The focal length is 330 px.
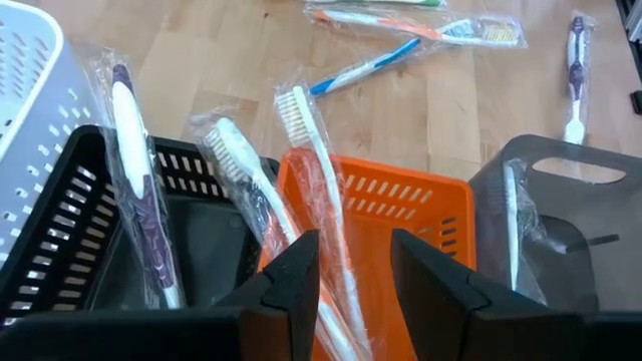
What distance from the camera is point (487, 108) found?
0.939ft

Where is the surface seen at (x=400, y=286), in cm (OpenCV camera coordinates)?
(2.3, 3.0, 9.5)

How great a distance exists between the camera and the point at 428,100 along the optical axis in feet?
0.919

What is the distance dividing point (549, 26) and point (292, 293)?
0.416 m

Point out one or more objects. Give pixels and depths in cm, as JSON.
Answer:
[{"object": "wrapped orange-handled toothbrush", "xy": [313, 171], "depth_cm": 17.3}, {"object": "orange tray", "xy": [421, 201], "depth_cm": 20.5}, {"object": "black tray", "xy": [60, 221], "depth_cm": 16.4}]

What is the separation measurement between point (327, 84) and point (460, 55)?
142 millimetres

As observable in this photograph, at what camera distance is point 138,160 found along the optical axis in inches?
6.46

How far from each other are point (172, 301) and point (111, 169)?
0.074 meters

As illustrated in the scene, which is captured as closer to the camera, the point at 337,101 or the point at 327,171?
the point at 327,171

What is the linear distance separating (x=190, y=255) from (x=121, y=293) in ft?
0.141

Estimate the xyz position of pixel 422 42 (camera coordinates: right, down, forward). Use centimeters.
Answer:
(9.3, -13.2, 30.2)

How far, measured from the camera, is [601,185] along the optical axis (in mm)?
208

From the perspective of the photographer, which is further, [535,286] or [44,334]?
[535,286]

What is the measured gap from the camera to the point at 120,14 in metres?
0.265

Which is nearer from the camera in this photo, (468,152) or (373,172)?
(373,172)

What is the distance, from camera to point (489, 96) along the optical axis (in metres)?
0.292

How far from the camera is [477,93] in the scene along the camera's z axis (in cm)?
29.1

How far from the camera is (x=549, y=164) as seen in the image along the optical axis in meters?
0.199
